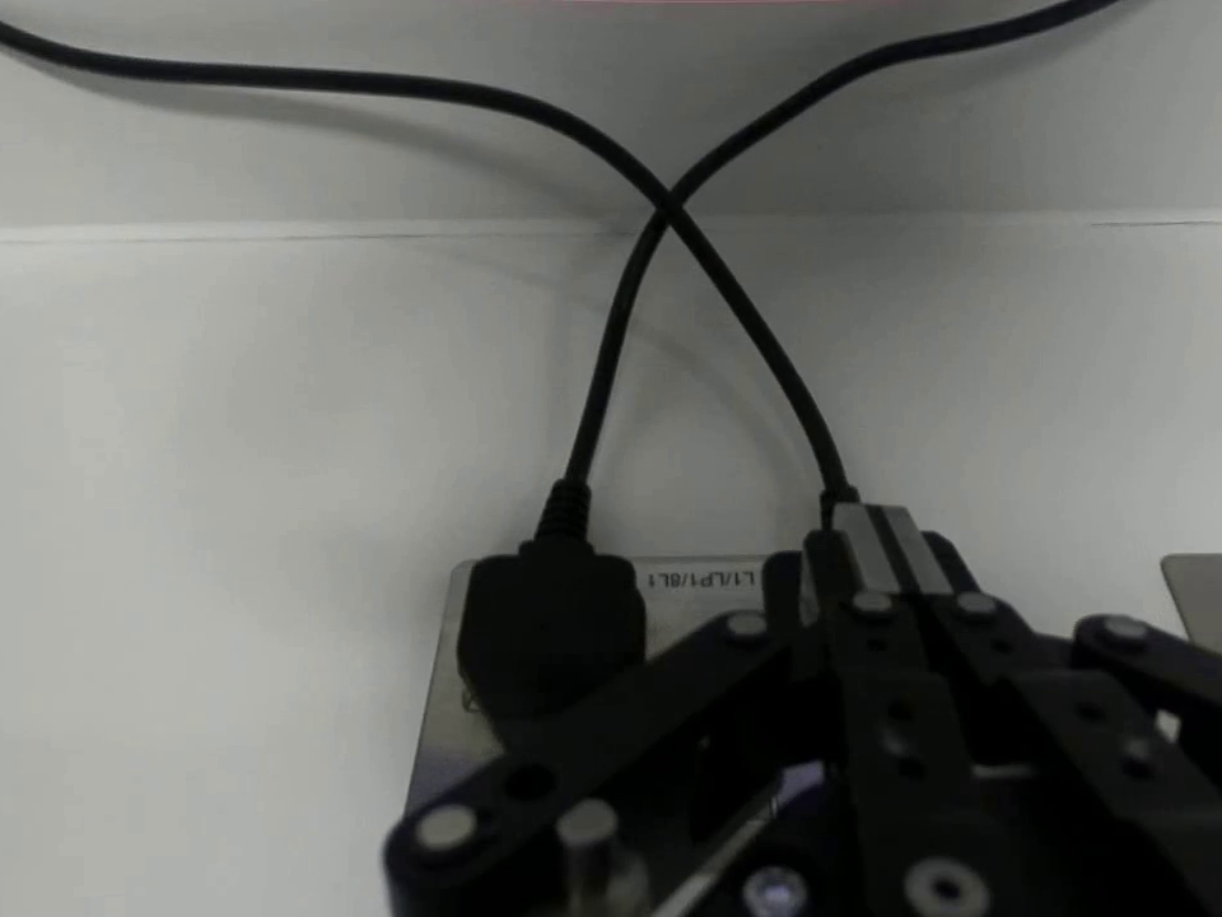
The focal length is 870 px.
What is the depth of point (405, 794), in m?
0.21
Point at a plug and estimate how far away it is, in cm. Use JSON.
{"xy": [554, 615], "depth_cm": 21.9}
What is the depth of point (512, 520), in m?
0.27
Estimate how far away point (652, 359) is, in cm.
31.2
